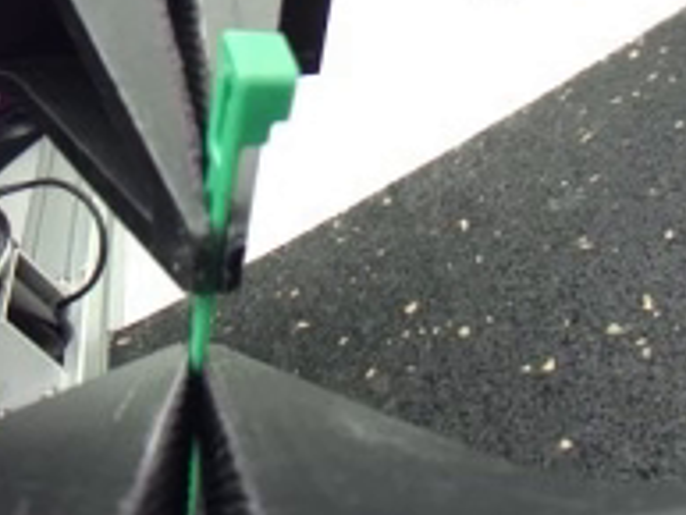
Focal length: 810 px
Distance of pixel (563, 133) from the lens?
Depth: 16.6 inches.
What's the range from the camera to pixel (40, 339)?
Somewhere near 18.0 inches.
Of pixel (630, 385) and pixel (606, 229), which one is farther from the camera?
Looks like pixel (606, 229).
whats closer to the camera pixel (566, 214) or pixel (133, 435)
Pixel (133, 435), I think.
